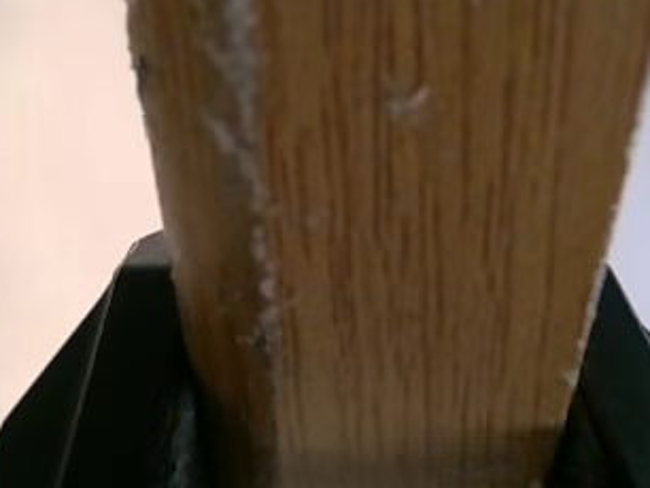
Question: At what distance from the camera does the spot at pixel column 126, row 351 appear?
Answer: 6.5 cm

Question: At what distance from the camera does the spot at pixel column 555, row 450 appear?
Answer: 6.6 cm

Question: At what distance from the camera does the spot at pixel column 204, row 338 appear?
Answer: 6.1 cm

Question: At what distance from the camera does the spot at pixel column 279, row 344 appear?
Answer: 6.0 cm

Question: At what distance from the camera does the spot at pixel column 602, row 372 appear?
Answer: 6.6 cm

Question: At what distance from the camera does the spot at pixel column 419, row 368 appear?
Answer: 6.1 cm

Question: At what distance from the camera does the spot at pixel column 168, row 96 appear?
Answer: 5.3 cm

